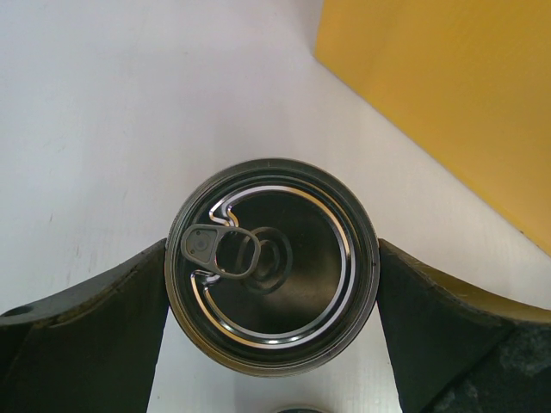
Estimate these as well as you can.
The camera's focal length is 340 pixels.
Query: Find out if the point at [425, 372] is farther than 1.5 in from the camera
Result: yes
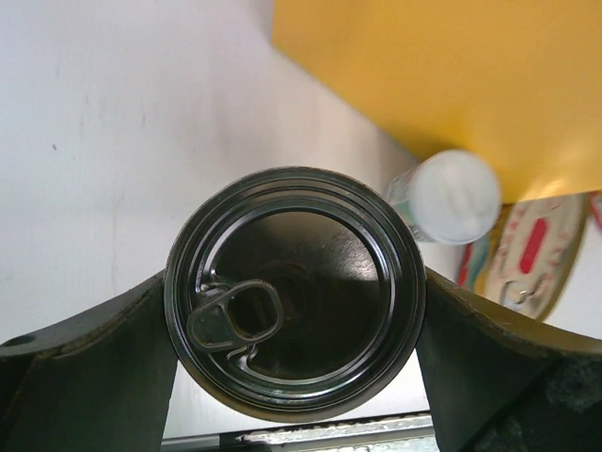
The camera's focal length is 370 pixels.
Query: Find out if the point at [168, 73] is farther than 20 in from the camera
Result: no
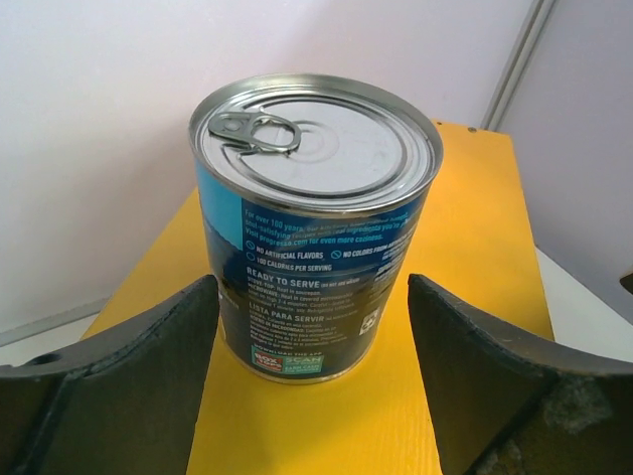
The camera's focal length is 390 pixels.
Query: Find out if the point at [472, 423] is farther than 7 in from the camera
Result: no
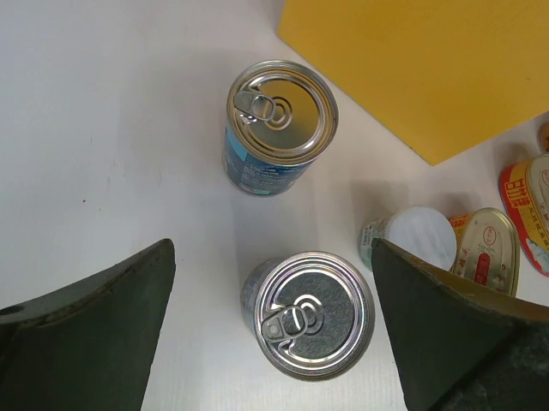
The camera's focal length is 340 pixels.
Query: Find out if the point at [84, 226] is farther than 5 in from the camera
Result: yes
